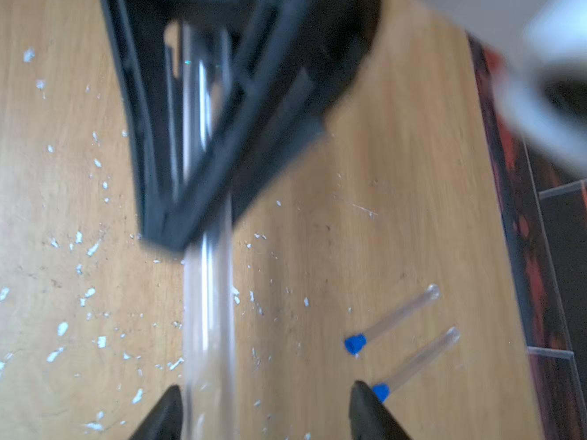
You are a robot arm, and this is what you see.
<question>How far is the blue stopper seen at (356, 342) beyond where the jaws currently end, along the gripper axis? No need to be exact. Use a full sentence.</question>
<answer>Ignoring sideways offset, the blue stopper seen at (356, 342) is ahead of the fingertips along the approach axis by 17 centimeters.</answer>
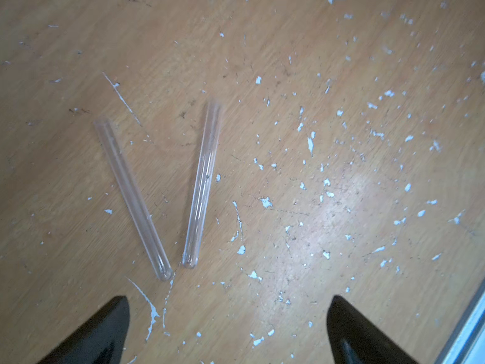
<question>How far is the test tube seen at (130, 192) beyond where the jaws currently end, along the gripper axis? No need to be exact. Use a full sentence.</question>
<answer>Ignoring sideways offset, the test tube seen at (130, 192) is ahead of the fingertips along the approach axis by 11 centimeters.</answer>
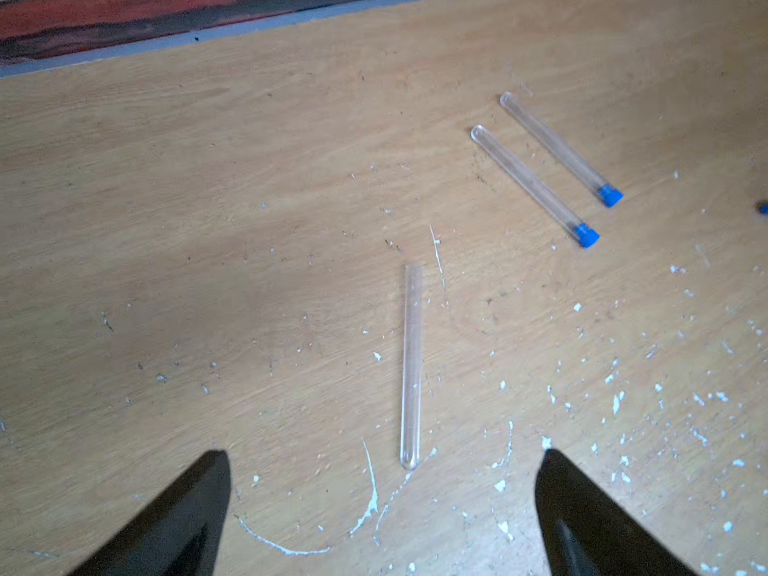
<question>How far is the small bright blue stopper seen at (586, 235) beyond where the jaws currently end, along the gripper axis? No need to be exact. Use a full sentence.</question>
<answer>Ignoring sideways offset, the small bright blue stopper seen at (586, 235) is ahead of the fingertips along the approach axis by 24 centimeters.</answer>
